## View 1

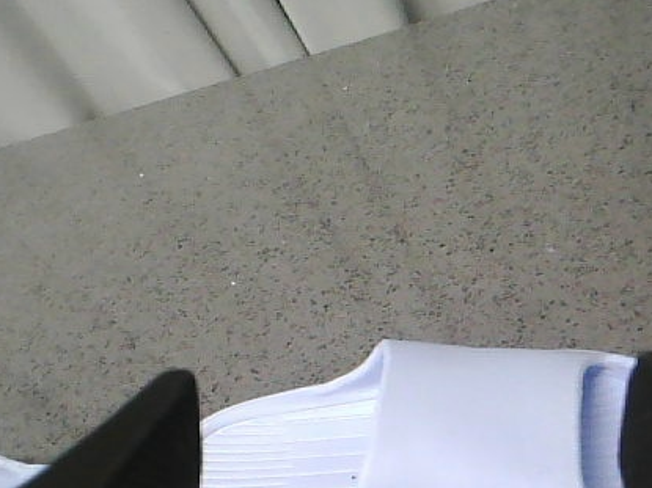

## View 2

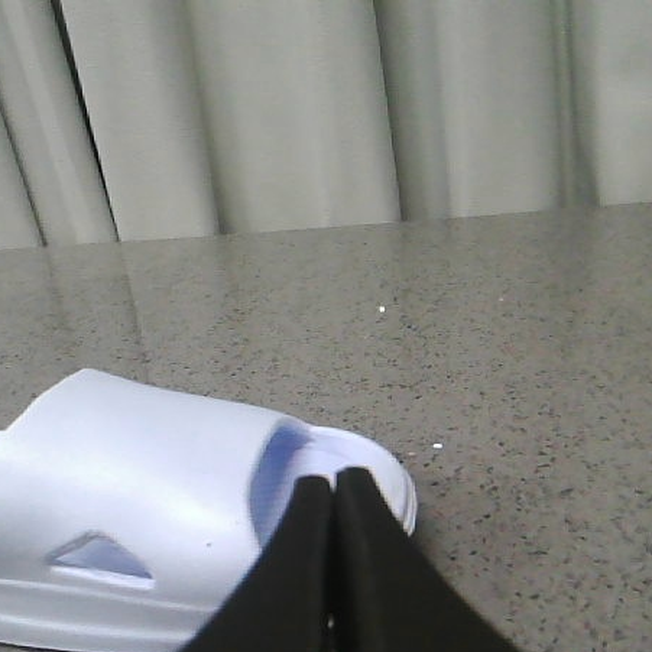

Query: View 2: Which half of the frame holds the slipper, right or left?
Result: left
